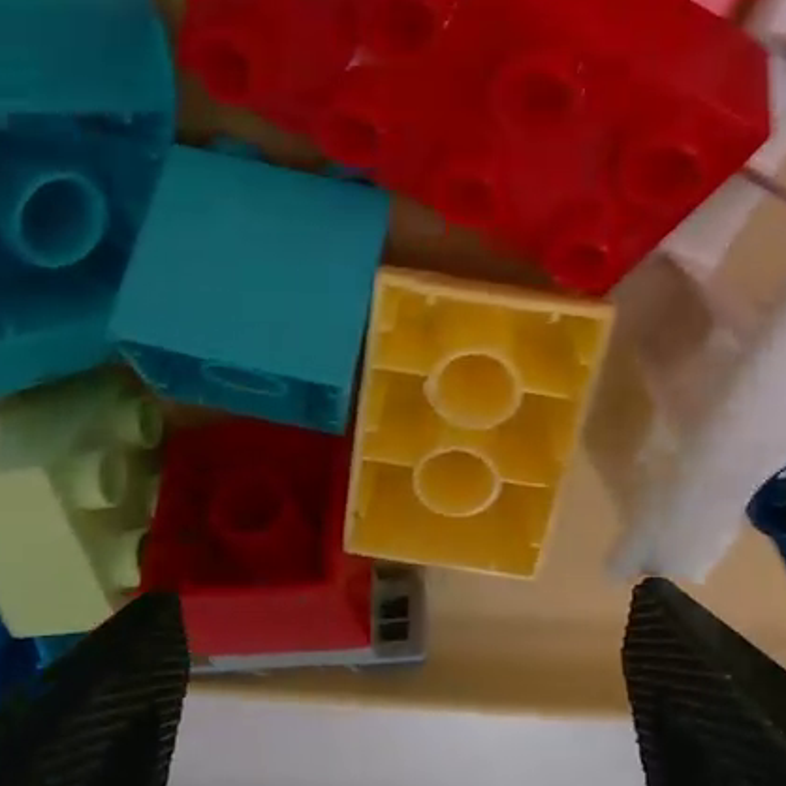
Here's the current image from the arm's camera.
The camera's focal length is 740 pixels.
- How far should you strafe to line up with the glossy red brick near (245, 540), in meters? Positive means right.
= -0.026
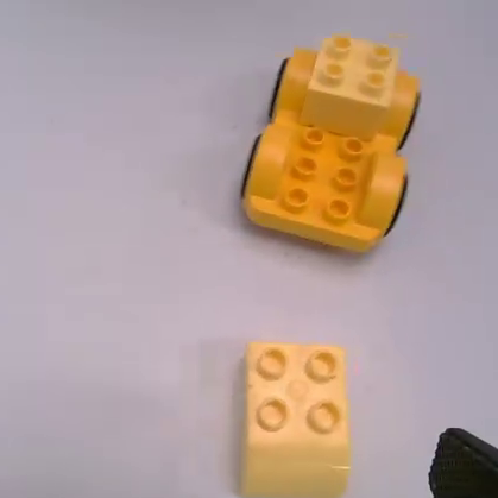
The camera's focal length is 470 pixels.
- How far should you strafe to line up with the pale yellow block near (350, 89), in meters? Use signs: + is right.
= +0.054
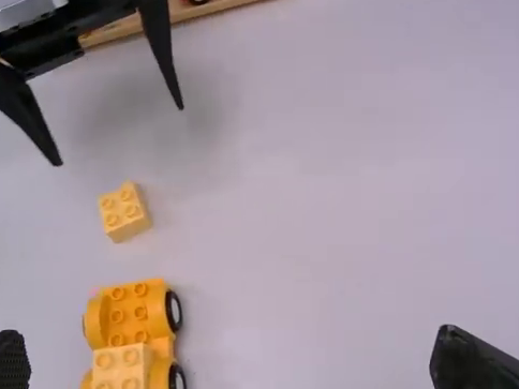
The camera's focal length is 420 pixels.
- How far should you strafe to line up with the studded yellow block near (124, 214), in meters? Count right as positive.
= -0.079
